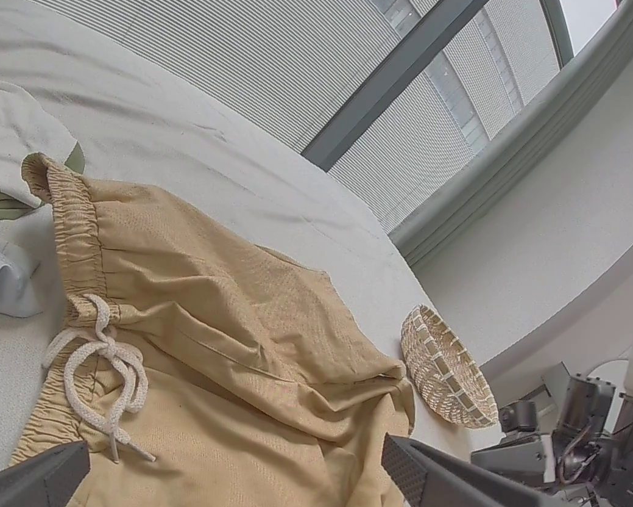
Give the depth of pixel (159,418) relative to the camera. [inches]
6.9 inches

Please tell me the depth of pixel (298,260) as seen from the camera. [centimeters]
52.9 centimeters

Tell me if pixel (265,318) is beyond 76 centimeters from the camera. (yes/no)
no

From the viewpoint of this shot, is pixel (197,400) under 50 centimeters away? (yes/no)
yes

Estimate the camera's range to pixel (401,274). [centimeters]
112.9 centimeters

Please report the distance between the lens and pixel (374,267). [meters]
0.886 meters

